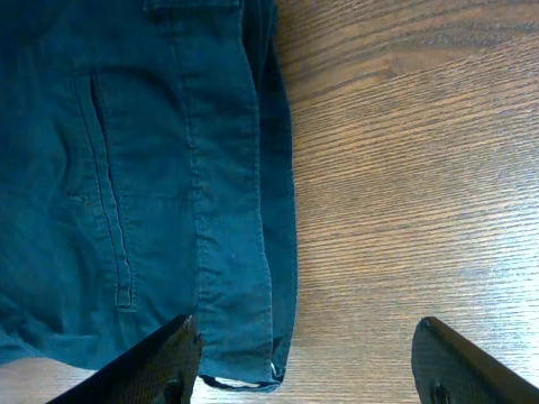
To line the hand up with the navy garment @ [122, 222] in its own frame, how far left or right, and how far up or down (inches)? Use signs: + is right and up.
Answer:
(-4.4, -1.2)
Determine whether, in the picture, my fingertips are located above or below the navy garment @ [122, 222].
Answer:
below
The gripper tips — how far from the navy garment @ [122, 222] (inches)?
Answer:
6.6
